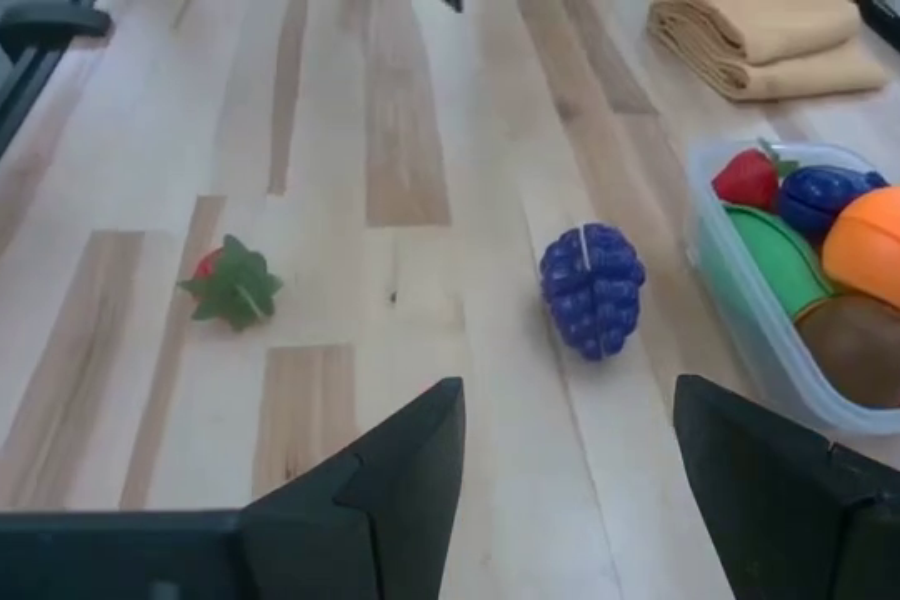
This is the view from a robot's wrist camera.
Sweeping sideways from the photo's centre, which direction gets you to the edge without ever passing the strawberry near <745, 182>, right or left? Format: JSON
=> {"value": "left"}
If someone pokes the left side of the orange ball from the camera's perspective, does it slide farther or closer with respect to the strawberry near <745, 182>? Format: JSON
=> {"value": "farther"}
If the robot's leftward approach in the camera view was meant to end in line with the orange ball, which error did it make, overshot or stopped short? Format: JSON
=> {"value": "overshot"}
